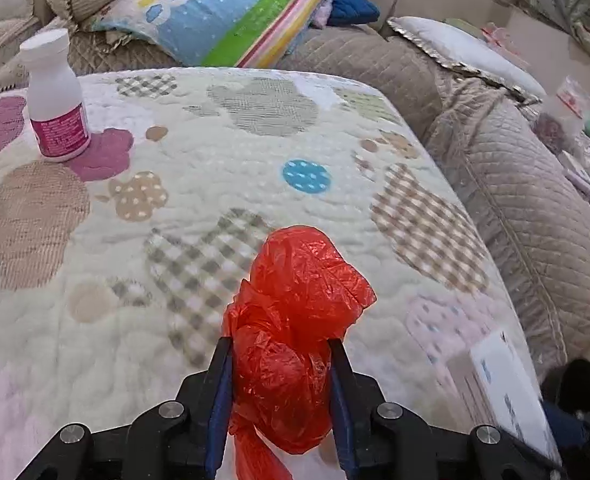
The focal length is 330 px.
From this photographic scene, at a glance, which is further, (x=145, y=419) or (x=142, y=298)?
(x=142, y=298)

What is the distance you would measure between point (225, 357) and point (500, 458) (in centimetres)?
8.6

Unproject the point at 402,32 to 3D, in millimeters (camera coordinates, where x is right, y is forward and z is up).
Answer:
(486, 1235, 936)

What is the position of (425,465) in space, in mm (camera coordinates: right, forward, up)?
(29, 56, -48)

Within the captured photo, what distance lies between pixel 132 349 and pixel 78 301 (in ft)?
0.15

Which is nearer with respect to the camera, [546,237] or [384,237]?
[384,237]

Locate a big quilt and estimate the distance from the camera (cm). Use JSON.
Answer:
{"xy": [187, 143], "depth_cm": 26.7}

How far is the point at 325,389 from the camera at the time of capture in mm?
102

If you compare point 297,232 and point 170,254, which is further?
point 170,254

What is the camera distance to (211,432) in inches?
2.77

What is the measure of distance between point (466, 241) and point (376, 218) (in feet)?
0.32

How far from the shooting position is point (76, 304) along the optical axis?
0.16 m

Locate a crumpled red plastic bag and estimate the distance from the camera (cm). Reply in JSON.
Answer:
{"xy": [295, 338], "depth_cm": 11.0}

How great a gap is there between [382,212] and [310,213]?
6.5cm

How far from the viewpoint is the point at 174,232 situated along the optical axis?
211 millimetres

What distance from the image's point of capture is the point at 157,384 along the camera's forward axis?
152mm

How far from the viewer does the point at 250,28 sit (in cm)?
71.4

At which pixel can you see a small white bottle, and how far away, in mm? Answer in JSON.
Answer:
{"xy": [56, 98], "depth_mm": 188}

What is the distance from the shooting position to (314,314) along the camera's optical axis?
0.354 feet

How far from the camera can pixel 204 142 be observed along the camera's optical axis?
273 mm
